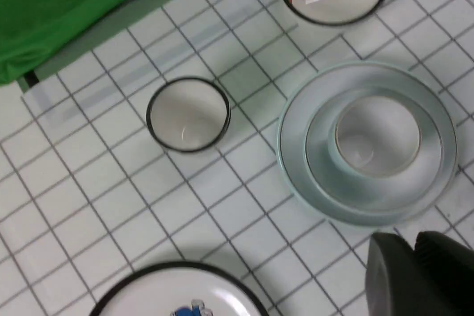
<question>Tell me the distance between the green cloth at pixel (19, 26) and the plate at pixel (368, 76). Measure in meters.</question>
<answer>approx. 0.378 meters</answer>
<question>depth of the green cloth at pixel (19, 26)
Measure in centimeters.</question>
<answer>approx. 43.5 centimeters</answer>
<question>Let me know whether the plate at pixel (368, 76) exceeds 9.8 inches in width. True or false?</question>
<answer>false</answer>
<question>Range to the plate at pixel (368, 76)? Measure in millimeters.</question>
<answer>approx. 422 millimeters</answer>
